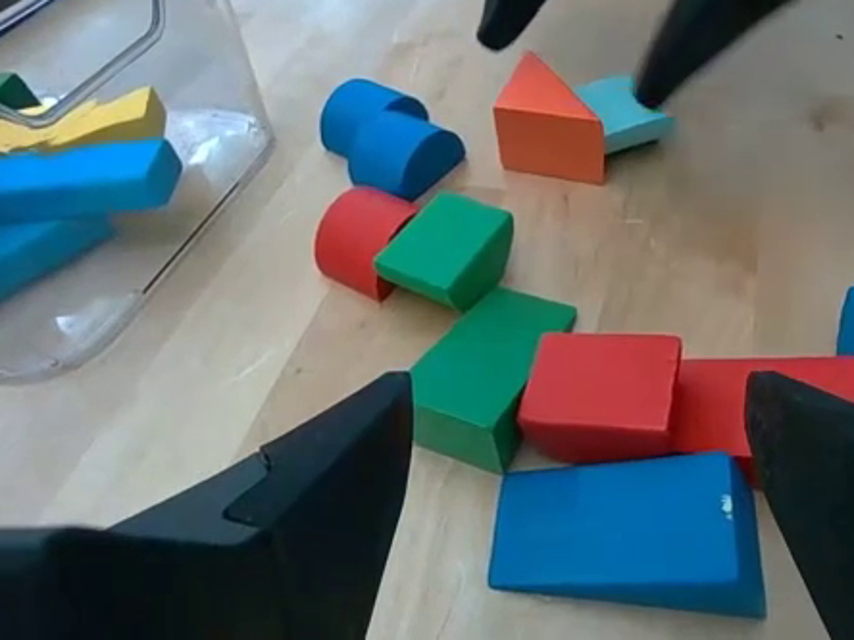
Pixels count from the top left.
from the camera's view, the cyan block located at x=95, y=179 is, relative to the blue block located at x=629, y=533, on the left.
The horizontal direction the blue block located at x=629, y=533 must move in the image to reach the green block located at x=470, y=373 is left.
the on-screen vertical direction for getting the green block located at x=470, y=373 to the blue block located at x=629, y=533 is down
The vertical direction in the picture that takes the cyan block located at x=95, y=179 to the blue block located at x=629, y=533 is down.
